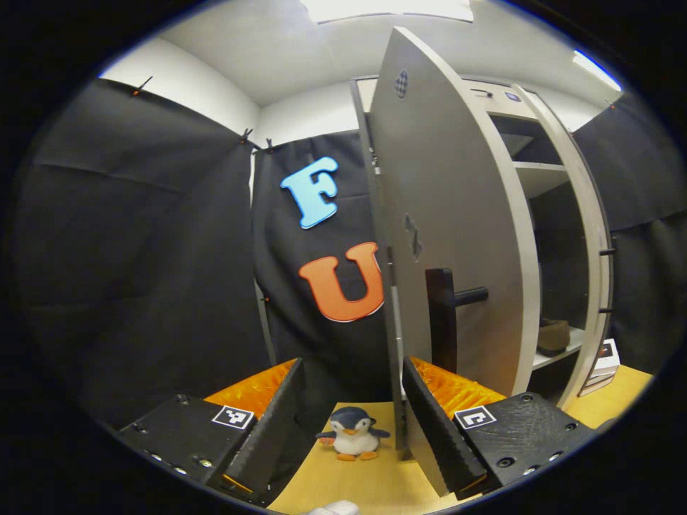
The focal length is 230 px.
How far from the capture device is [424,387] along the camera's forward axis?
95mm

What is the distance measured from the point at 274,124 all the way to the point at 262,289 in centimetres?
149.0

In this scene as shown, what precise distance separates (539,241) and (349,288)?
29.26 inches

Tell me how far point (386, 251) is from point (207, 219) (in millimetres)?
716

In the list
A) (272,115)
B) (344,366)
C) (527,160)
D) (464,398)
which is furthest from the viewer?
(272,115)

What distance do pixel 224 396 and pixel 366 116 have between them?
0.49 m

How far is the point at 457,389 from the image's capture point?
85 millimetres

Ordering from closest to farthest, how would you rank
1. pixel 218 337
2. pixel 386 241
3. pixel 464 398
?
pixel 464 398
pixel 386 241
pixel 218 337

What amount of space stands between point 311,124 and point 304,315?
4.797 ft

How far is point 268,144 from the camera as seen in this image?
103.5 cm

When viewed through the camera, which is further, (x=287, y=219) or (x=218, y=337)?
(x=287, y=219)

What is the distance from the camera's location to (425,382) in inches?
3.98

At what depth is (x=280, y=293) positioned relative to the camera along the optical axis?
96.4cm

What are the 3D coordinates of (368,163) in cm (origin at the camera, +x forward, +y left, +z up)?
(34.2, -3.9, 17.4)

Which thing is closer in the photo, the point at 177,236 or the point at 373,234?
the point at 177,236

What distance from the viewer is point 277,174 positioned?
1.03m

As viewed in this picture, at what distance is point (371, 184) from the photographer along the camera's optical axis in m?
0.34

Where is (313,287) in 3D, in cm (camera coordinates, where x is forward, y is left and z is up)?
(94.3, 12.5, -14.4)

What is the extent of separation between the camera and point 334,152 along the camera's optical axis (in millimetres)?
1006

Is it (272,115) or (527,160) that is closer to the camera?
(527,160)

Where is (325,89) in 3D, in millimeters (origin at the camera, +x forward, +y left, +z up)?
(1455, 193, 1643)

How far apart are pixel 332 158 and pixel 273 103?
132.5 centimetres

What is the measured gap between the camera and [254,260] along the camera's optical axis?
3.197 ft
